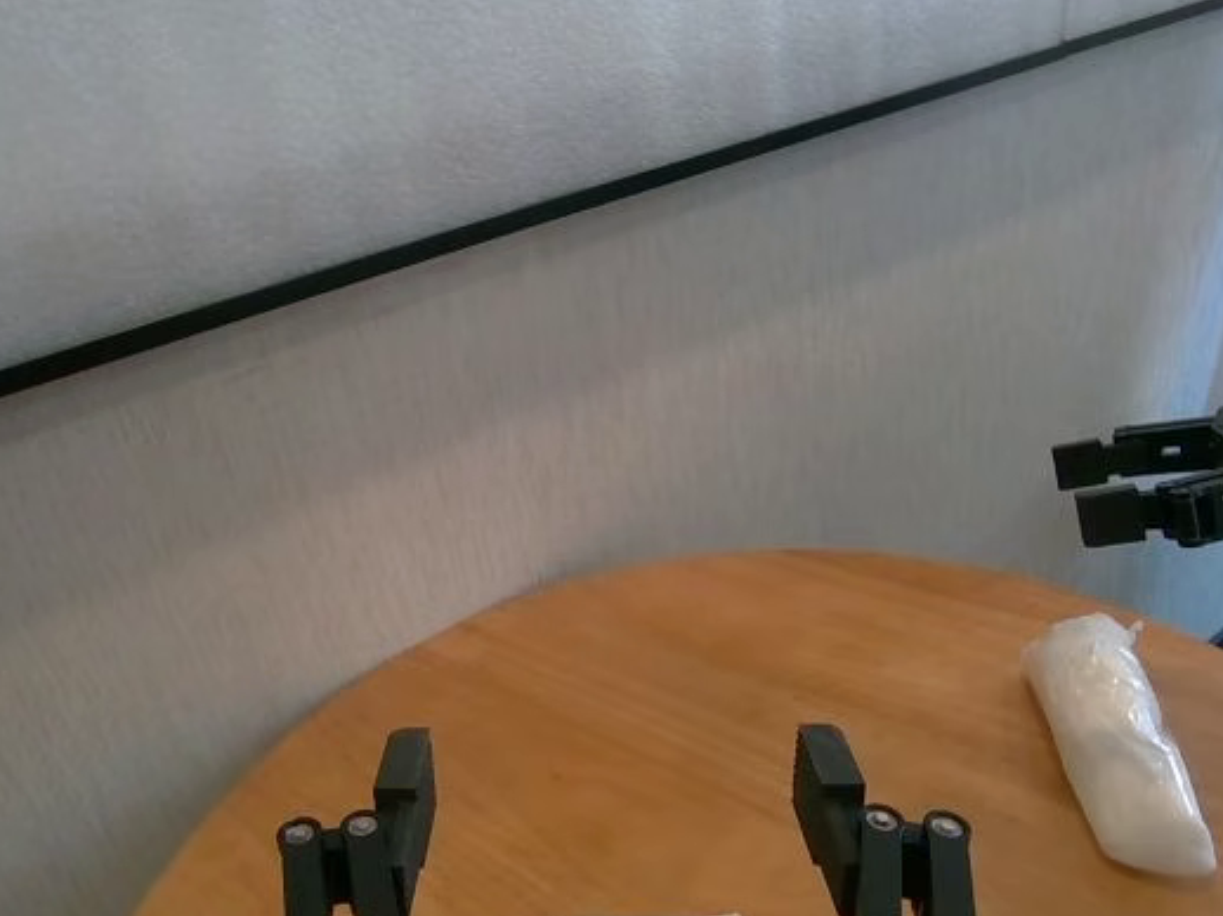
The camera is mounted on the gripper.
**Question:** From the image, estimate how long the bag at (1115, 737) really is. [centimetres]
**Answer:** 12.4 centimetres

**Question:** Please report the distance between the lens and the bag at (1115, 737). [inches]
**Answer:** 15.4 inches

